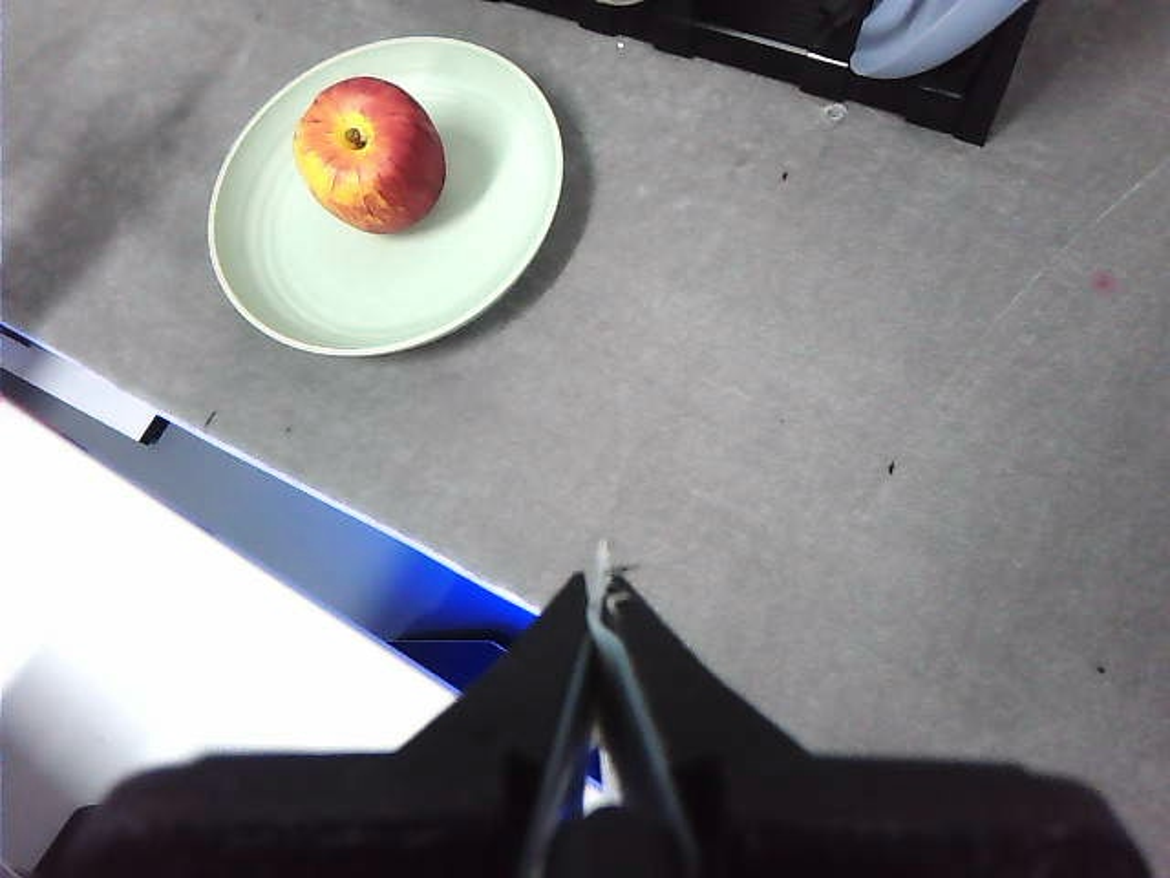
### Not the length, the width: how wide is the green plate at pixel (x=459, y=203)?
0.199 m.

### Estimate depth: the apple at pixel (x=370, y=154).
0.403 m.

### What's the as-the-crow-flies distance from the green plate at pixel (x=459, y=203) to the apple at pixel (x=370, y=154)?
0.066 m.

